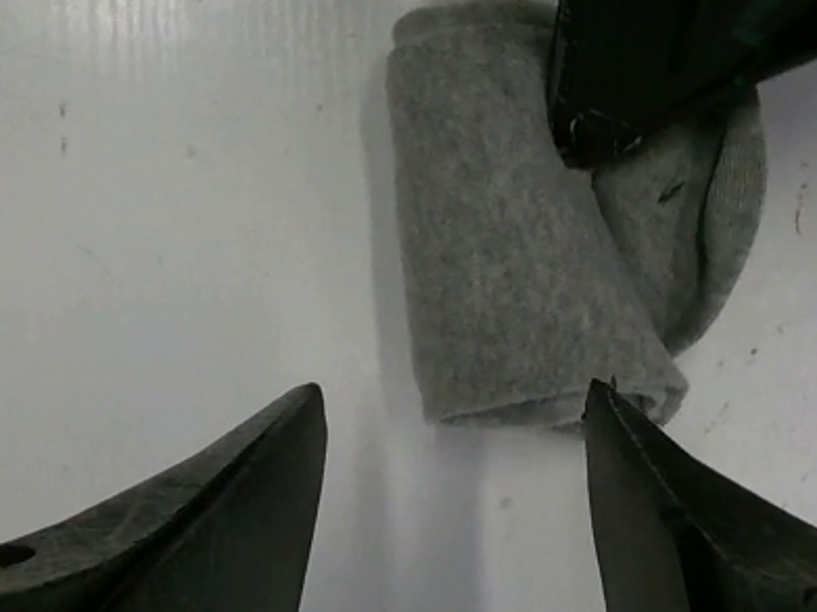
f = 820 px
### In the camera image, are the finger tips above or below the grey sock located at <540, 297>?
below

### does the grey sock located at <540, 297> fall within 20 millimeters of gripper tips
no

